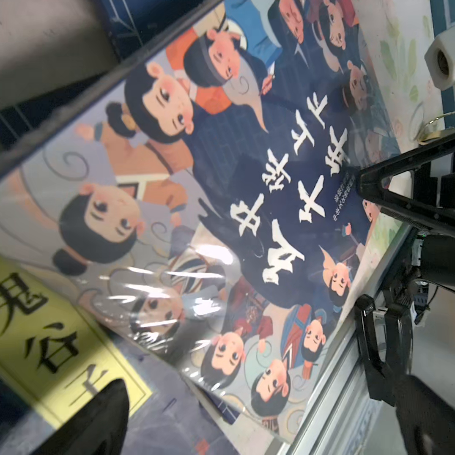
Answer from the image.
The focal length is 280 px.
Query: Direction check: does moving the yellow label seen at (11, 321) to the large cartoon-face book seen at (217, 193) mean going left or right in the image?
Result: right
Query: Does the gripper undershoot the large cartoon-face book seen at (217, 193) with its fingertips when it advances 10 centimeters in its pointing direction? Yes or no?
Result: No.
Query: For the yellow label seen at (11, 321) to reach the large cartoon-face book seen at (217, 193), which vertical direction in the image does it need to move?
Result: up
